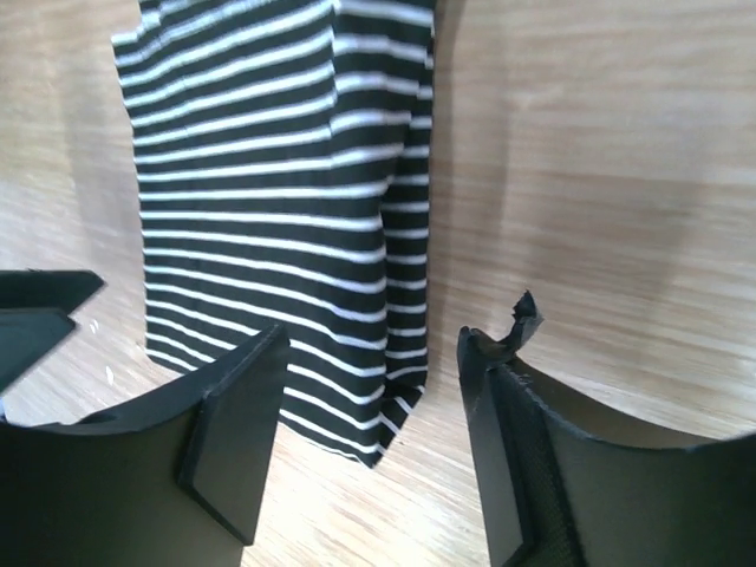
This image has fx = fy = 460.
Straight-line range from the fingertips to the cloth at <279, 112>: 10.3 cm.
